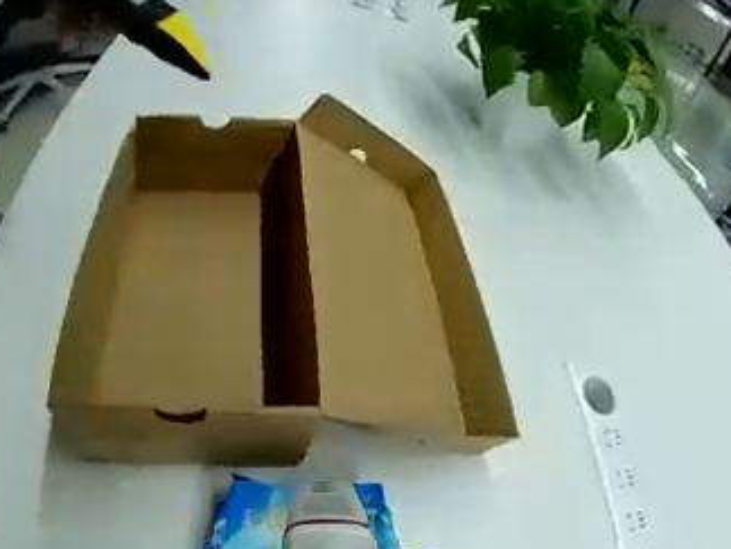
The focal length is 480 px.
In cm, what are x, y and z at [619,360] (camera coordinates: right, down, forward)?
(27.7, 8.3, 45.8)

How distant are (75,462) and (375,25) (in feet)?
3.309

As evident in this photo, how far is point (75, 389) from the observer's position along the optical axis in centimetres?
25.0

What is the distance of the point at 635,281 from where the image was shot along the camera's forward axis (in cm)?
56.4

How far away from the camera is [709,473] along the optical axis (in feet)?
1.280

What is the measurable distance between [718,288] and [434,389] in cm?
62.5

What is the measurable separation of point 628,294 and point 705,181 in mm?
3795

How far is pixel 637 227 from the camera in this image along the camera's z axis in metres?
0.668

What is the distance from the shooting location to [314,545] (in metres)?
0.111

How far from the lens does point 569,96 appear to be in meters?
0.565

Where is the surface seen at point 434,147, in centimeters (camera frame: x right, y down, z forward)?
(9.4, -17.5, 63.3)

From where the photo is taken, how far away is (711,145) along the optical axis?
139.62 inches

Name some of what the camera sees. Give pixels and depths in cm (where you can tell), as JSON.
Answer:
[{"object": "cardboard shoe box", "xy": [276, 281]}, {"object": "potted plant", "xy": [569, 44], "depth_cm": 52.9}]

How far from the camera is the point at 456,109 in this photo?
742mm

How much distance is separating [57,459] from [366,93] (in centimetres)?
63.5

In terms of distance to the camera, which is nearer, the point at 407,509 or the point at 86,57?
the point at 407,509

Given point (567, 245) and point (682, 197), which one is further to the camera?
point (682, 197)

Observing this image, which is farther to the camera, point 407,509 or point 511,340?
point 511,340
